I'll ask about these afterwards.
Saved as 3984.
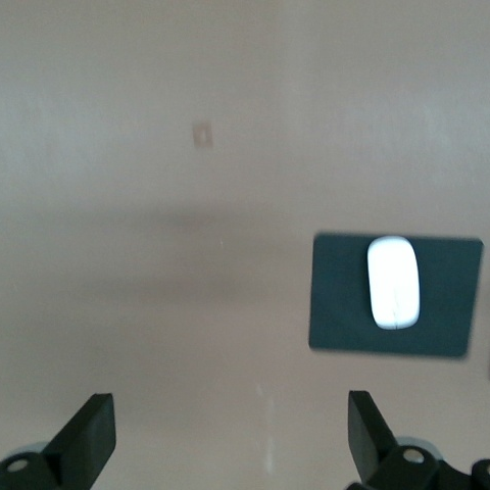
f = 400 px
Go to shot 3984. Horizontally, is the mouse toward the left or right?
Right
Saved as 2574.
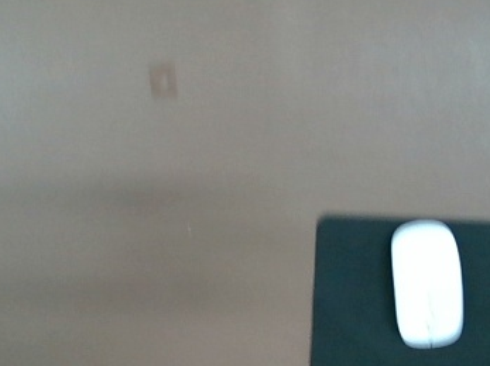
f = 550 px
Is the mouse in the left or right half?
Right
